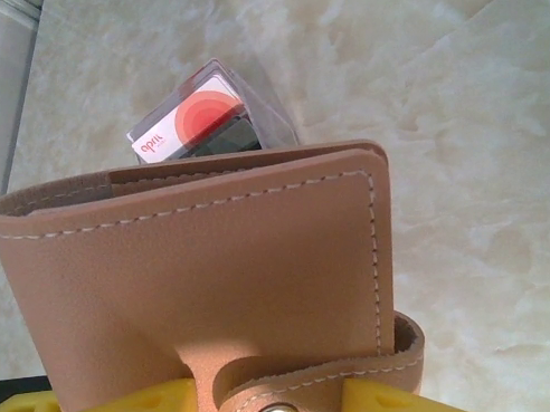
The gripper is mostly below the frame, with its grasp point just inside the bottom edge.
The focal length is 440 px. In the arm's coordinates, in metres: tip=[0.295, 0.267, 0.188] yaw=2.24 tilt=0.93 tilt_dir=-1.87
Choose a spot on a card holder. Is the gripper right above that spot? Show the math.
Card holder: at (200, 264)
Where the gripper would land: (270, 400)
Offset right in the picture: about 0.006 m, ignoring height (the point only appears left of the landing spot because of the viewpoint)
Offset up in the picture: about 0.024 m
Picture right, in the arm's axes = (cos(yaw), sin(yaw)) = (cos(2.24), sin(2.24)) = (-0.620, 0.784)
Picture up, in the arm's axes = (-sin(yaw), cos(yaw)) = (-0.784, -0.620)
Move = offset right * picture right + offset up * picture up = 0.006 * (-0.620, 0.784) + 0.024 * (-0.784, -0.620) = (-0.023, -0.010) m
Goal = tip + move = (0.295, 0.267) + (-0.023, -0.010) = (0.272, 0.257) m
Distance to move = sqrt((-0.023)^2 + (-0.010)^2) = 0.025 m
Lined up (within 0.02 m)? 0.025 >= 0.02, so no
